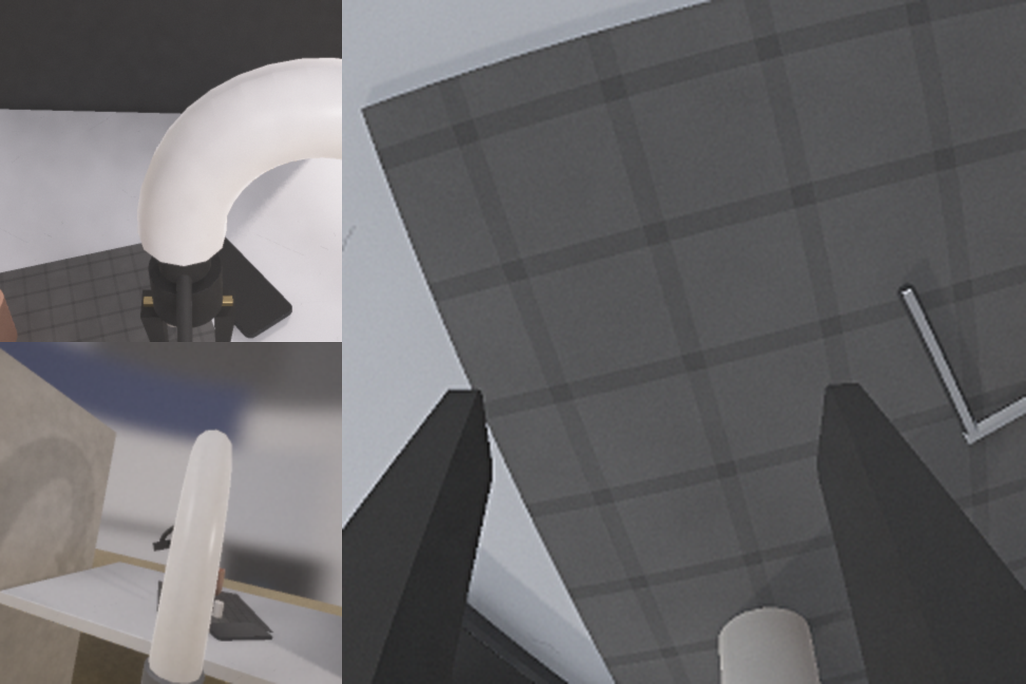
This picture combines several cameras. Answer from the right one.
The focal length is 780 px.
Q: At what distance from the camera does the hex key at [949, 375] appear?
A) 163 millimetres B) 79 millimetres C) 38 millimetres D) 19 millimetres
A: A) 163 millimetres
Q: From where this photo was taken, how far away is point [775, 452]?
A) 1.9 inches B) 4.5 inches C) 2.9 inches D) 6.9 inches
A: D) 6.9 inches
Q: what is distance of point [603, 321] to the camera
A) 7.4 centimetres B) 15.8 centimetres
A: B) 15.8 centimetres
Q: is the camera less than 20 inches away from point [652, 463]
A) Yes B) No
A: A) Yes
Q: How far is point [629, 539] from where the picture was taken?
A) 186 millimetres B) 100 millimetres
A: A) 186 millimetres
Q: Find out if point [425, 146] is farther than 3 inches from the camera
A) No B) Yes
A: B) Yes
